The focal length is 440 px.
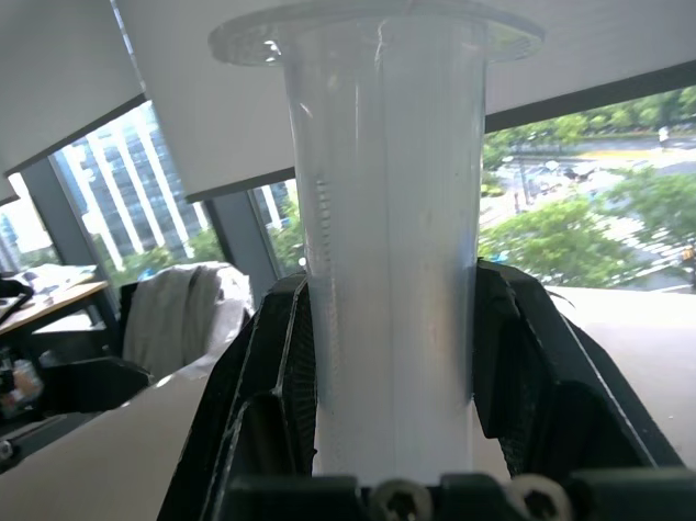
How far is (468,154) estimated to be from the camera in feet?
0.244

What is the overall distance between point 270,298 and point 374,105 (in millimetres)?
38

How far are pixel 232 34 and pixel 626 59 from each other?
620 millimetres

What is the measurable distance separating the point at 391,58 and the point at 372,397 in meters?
0.063

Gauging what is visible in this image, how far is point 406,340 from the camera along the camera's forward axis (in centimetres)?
8.1

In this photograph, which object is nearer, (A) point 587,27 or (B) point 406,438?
(B) point 406,438

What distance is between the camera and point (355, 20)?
0.219 ft

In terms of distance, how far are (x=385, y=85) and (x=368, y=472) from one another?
0.253ft

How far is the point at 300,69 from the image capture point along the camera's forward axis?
0.073 meters

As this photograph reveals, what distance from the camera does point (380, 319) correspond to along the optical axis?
0.080m

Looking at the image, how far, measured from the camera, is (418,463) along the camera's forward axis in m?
0.091

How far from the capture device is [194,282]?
1.123 meters

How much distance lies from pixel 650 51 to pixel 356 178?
61.0 cm

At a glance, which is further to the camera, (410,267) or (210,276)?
(210,276)

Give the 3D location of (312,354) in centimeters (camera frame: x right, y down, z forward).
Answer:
(-0.7, 1.9, 8.6)

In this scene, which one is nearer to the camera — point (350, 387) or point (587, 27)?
point (350, 387)

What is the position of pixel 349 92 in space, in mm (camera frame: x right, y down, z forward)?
(0, -27, 70)

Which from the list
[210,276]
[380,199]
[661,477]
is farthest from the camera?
[210,276]

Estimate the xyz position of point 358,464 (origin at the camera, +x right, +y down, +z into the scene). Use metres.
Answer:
(0.002, 0.044, 0.091)

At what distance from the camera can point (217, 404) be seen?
6.1 centimetres

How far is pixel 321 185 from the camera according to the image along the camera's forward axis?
76mm

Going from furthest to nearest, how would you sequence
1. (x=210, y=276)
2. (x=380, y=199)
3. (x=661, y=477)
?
(x=210, y=276), (x=380, y=199), (x=661, y=477)

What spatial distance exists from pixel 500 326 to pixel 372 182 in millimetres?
32
